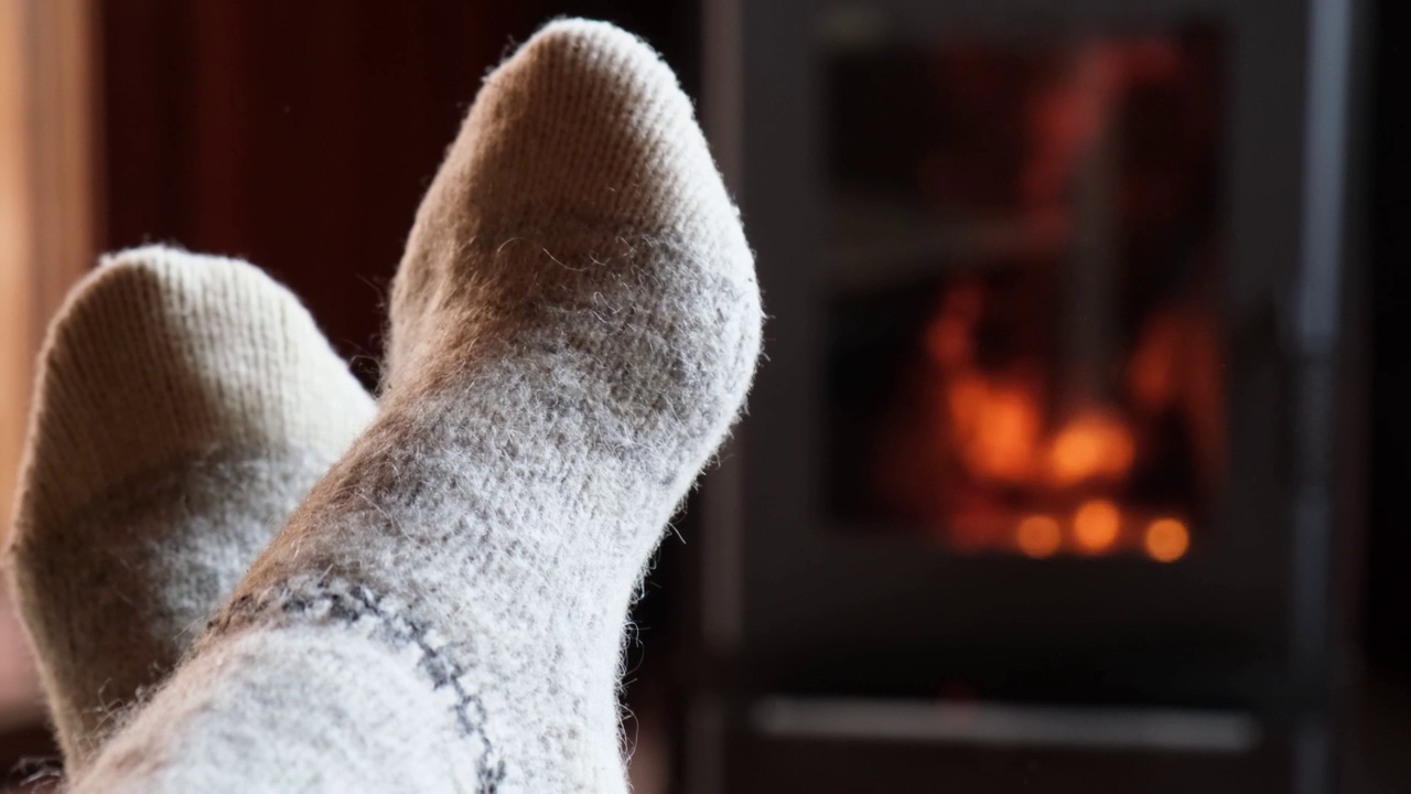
Measure the width of the knitted wool sock at <162, 468> from the image.
A: 24 mm
B: 47 mm
C: 92 mm

C: 92 mm

From where this photo was taken, how far away is the knitted wool sock at <162, 468>?
A: 685 mm
B: 1400 mm
C: 2859 mm

A: 685 mm

